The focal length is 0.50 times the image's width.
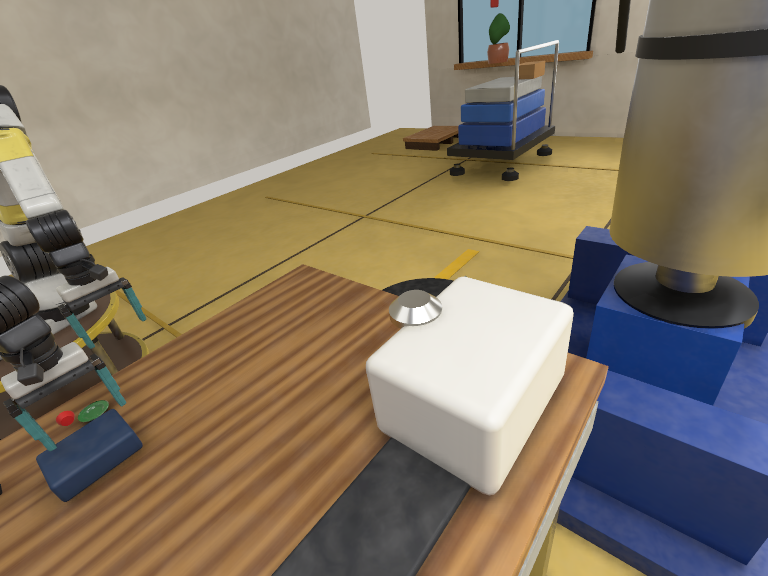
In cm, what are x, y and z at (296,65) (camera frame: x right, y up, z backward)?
(-147.9, 376.1, -663.7)

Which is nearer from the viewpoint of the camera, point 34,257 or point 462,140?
point 34,257

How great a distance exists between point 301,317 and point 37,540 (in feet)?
2.124

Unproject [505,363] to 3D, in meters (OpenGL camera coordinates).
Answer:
(0.183, -0.114, -0.591)

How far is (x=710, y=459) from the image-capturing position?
1035 millimetres

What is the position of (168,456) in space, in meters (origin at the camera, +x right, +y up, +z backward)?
(-0.409, -0.320, -0.745)

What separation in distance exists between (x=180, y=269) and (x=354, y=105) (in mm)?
5692

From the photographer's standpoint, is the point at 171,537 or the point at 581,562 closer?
the point at 171,537

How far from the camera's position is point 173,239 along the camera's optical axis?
4.179 metres

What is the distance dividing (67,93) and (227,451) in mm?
5622

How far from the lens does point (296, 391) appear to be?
84.7 cm

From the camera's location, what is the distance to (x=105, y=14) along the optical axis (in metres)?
4.575

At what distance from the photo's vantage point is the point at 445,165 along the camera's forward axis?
523.9cm

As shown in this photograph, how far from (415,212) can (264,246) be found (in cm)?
151.5

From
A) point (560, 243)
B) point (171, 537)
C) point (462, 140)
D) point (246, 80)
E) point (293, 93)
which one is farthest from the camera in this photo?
point (293, 93)

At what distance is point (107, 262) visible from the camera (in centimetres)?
387.1

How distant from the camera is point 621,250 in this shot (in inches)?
78.01

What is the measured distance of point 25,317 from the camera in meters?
0.620

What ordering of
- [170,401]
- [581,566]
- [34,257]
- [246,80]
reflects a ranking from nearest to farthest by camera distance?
[170,401] → [34,257] → [581,566] → [246,80]

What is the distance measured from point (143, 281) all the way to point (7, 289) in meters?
3.194

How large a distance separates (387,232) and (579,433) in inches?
120.04

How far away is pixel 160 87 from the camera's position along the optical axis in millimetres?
5188
